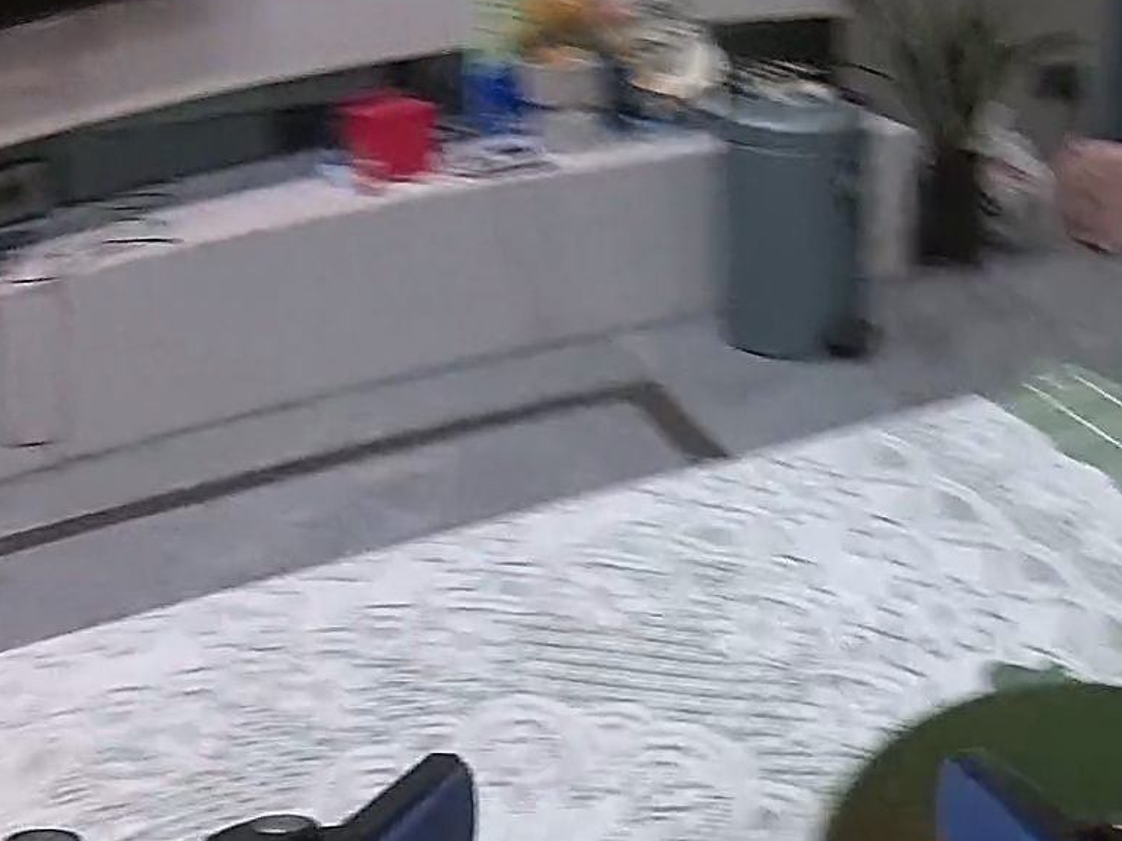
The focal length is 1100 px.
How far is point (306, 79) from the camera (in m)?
1.736
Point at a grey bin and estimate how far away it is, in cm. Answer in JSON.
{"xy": [790, 224], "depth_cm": 169.0}
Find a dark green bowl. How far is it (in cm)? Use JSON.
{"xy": [1112, 752], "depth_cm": 39.0}
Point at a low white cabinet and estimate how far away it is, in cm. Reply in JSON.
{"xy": [189, 312], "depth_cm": 155.2}
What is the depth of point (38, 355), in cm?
146.6
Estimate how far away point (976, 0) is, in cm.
210.4
